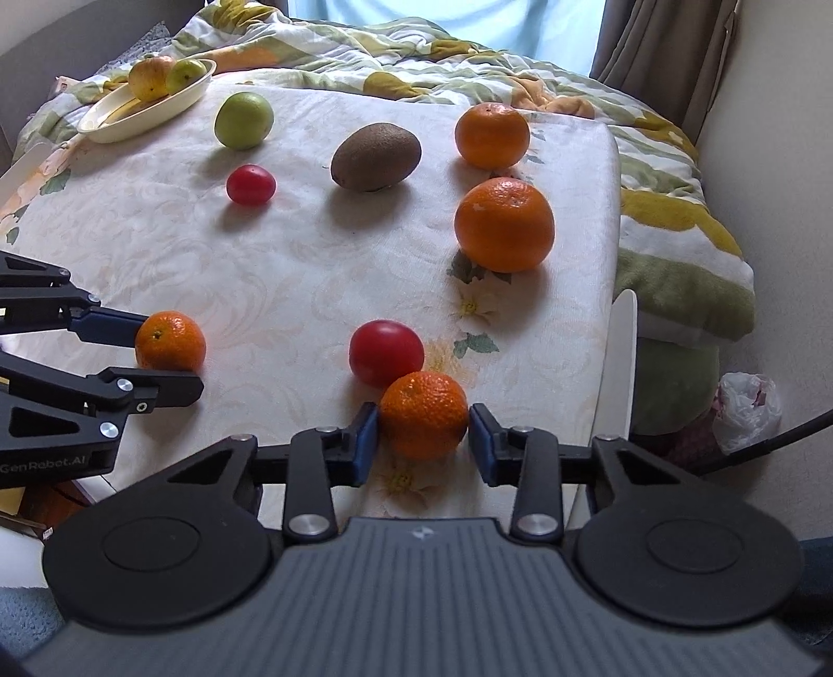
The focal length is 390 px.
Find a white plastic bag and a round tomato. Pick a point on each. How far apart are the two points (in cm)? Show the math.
White plastic bag: pixel (747, 405), depth ≈ 45.3 cm
Round tomato: pixel (386, 352), depth ≈ 16.1 cm
Gap in the image plane ≈ 56.2 cm
Depth gap = 45.3 − 16.1 = 29.2 cm
Straight-line distance = √(gap in the image plane² + depth gap²) = √(56.2² + 29.2²) = 63.3 cm
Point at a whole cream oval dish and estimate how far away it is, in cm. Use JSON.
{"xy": [149, 109], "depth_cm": 28.1}
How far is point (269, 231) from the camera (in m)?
0.227
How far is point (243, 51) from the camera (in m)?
0.768
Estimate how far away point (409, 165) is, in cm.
24.0
